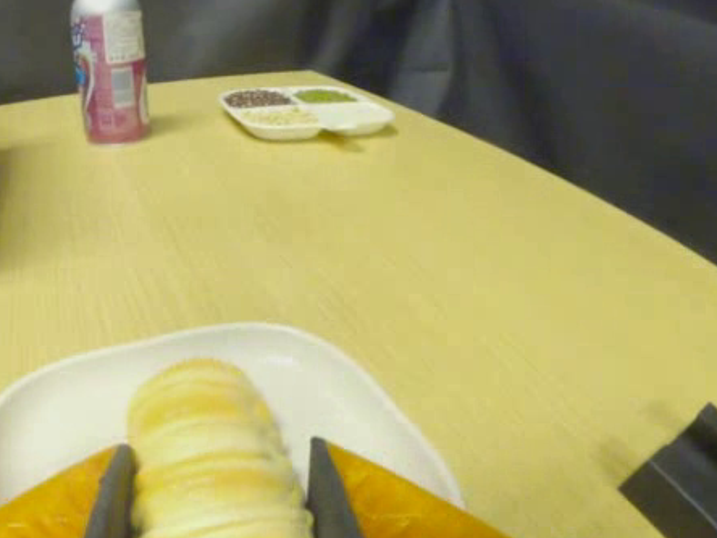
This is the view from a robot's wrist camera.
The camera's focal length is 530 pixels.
Prompt: The surface at [162, 81] is how far from the surface at [2, 149]?
Response: 315 millimeters

Prompt: As seen in the photo, which lies farther from the camera: the surface at [162, 81] or the surface at [506, 424]?
Response: The surface at [162, 81]

Prompt: farther from camera: the surface at [473, 414] or the surface at [15, 453]?
Response: The surface at [473, 414]

Prompt: What's the depth to the surface at [202, 235]?
Response: 308 millimeters

Prompt: Which one's further back, the surface at [2, 149] or the surface at [336, 257]?
Response: The surface at [2, 149]

